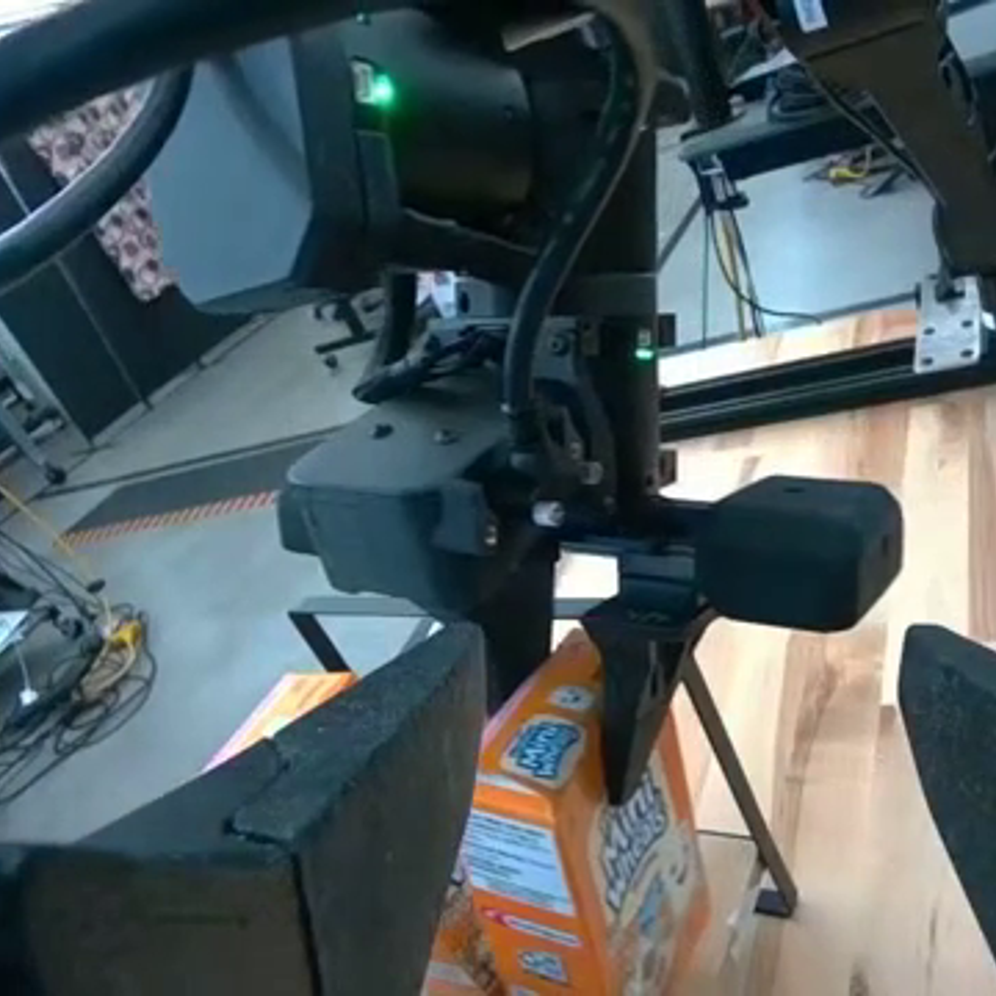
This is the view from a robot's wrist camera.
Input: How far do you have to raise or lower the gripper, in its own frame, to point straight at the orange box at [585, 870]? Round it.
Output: 0.14 m down
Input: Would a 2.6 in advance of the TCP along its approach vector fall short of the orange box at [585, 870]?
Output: yes
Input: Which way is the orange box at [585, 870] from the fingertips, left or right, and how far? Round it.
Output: 0.02 m to the left
